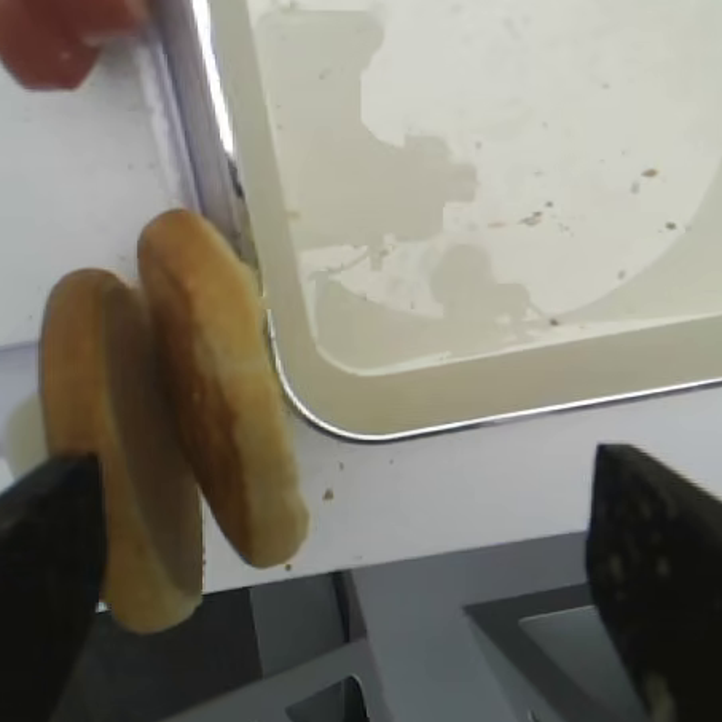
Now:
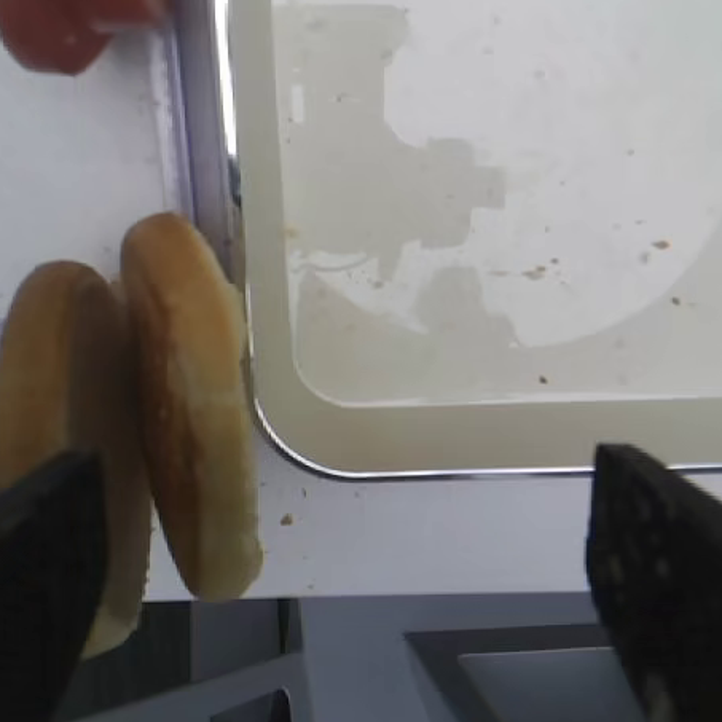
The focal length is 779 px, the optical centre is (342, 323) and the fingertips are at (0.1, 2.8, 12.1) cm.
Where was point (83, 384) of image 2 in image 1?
[121, 374]
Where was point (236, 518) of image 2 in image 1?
[277, 477]
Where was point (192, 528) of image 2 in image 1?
[237, 498]
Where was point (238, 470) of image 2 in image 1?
[272, 430]
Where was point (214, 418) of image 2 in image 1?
[245, 385]
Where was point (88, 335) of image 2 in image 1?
[118, 331]
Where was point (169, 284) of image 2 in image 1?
[187, 271]
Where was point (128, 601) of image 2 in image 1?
[189, 579]
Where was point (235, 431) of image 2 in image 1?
[265, 394]
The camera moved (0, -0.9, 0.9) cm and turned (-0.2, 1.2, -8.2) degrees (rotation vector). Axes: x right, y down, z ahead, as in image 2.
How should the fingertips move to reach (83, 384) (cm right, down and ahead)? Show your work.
Match in image 1: (121, 374)
Lens distortion: small
Without the rotation = (121, 374) rotated by (0.2, -1.2, 8.2) degrees = (98, 338)
Disparity in y = 338 - 384 = -46 px
Pixels from centre = 338 - 323 = 15 px
Depth = (focal length * move down - pixels from centre * move ahead) / disparity = (779 * (-0.9) - 15 * 0.9) / (-46) = (-701.1 - 13.5) / (-46) = -714.6 / (-46) = 15.5 cm
Right of the camera = (x - centre x) * depth / focal length = (83 - 342) * 15.5 / 779 = -5.2 cm
Down from the camera = (y - centre y) * depth / focal length = (384 - 323) * 15.5 / 779 = 1.2 cm
From the fingertips = (right, down, depth) - fingertips = (-5.2, 1.2, 15.5) - (0.1, 2.8, 12.1) = (-5.3, -1.6, 3.4) cm
Between the fingers? no
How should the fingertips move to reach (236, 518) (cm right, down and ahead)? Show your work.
Match in image 1: (277, 477)
Lens distortion: small
Without the rotation = (277, 477) rotated by (0.2, -1.2, 8.2) degrees = (239, 463)
Disparity in y = 463 - 518 = -55 px
Pixels from centre = 463 - 323 = 140 px
Depth = (focal length * move down - pixels from centre * move ahead) / disparity = (779 * (-0.9) - 140 * 0.9) / (-55) = (-701.1 - 126) / (-55) = -827.1 / (-55) = 15.0 cm
Right of the camera = (x - centre x) * depth / focal length = (236 - 342) * 15.0 / 779 = -2.0 cm
Down from the camera = (y - centre y) * depth / focal length = (518 - 323) * 15.0 / 779 = 3.8 cm
From the fingertips = (right, down, depth) - fingertips = (-2.0, 3.8, 15.0) - (0.1, 2.8, 12.1) = (-2.1, 1.0, 2.9) cm
Between the fingers? no
